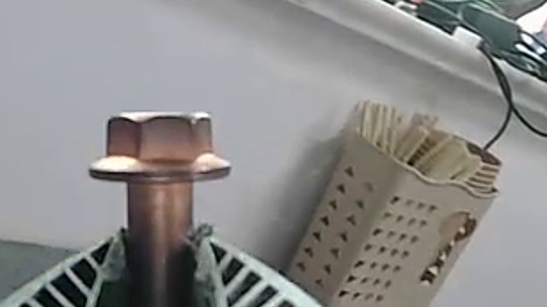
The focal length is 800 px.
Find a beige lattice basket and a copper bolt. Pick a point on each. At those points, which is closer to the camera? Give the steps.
Beige lattice basket: at (388, 233), depth ~ 62.0 cm
Copper bolt: at (158, 153), depth ~ 12.7 cm
Depths: 12.7 < 62.0
Closer: copper bolt
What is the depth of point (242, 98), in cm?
60.0
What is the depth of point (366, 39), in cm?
63.3
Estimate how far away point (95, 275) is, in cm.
12.4
